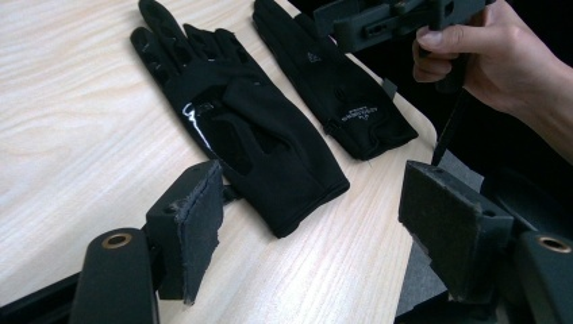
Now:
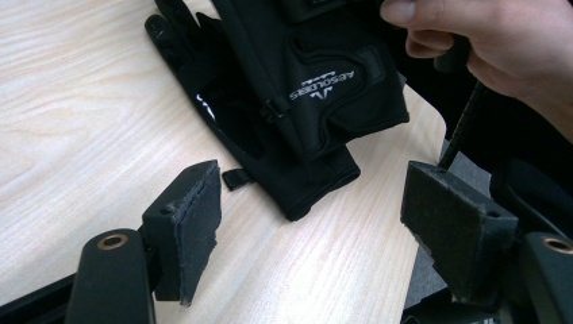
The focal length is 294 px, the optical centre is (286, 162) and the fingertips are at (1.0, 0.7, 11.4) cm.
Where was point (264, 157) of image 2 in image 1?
[252, 172]
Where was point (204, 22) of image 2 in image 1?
[191, 33]
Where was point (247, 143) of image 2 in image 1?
[235, 159]
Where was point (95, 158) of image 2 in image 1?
[76, 178]
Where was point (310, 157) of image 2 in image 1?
[297, 173]
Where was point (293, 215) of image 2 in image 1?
[282, 231]
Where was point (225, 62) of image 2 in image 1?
[212, 75]
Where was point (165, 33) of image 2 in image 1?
[151, 45]
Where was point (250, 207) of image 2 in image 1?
[237, 224]
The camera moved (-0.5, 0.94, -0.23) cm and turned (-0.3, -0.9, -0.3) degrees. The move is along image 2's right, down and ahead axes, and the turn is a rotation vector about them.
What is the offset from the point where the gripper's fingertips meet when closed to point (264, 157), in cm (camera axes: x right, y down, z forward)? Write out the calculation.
Match in image 1: (252, 172)
Lens distortion: small
With the camera's turn undone = (252, 172) rotated by (0.3, 0.9, 0.3) degrees = (257, 170)
Shift in y = 170 − 157 = 13 px
Pixels from centre = 170 − 162 = 8 px
Depth = (focal length × move down − pixels from centre × move ahead) ÷ shift = (294 × 0.94 − 8 × (-0.23)) ÷ 13 = (276.36 − (-1.84)) ÷ 13 = 278.2 ÷ 13 = 21.4 cm
Right of the camera = (x − centre x) × depth ÷ focal length = (264 − 286) × 21.4 ÷ 294 = -1.6 cm
Down from the camera = (y − centre y) × depth ÷ focal length = (157 − 162) × 21.4 ÷ 294 = -0.4 cm
Offset = (right, down, depth) − fingertips = (-1.6, -0.4, 21.4) − (1.0, 0.7, 11.4) = (-2.6, -1.1, 10.0) cm
Would the fingertips close on that exact spot? no
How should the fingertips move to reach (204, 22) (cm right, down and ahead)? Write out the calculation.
Match in image 1: (191, 33)
Lens distortion: small
With the camera's turn undone = (191, 33) rotated by (0.3, 0.9, 0.3) degrees = (197, 31)
Shift in y = 31 − 22 = 9 px, too small to triangulate
Depth ≈ 24.4 cm
Right of the camera = (x − centre x) × depth ÷ focal length = (204 − 286) × 24.4 ÷ 294 = -6.8 cm
Down from the camera = (y − centre y) × depth ÷ focal length = (22 − 162) × 24.4 ÷ 294 = -11.6 cm
Offset = (right, down, depth) − fingertips = (-6.8, -11.6, 24.4) − (1.0, 0.7, 11.4) = (-7.8, -12.3, 13.0) cm
Would the fingertips close on that exact spot? no
